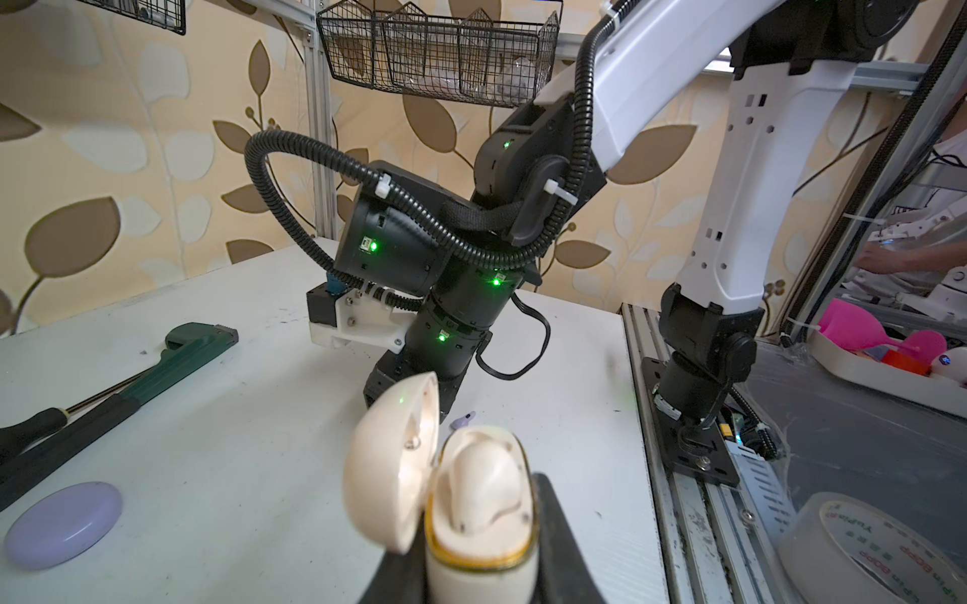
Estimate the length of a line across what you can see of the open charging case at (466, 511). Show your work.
True size ≈ 4.5 cm
Edges: (363, 417), (536, 575)
Size in pixels = √((536 − 363)² + (575 − 417)²) = 234 px
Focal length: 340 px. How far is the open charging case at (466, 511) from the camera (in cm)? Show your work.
Distance = focal length × true size / size in pixels = 340 × 4.5 / 234 = 6.5 cm
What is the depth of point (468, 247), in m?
0.20
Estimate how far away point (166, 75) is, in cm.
48.9
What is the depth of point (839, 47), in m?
0.23
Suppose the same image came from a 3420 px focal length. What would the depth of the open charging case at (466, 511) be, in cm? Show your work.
Distance = focal length × true size / size in pixels = 3420 × 4.5 / 234 = 65.8 cm
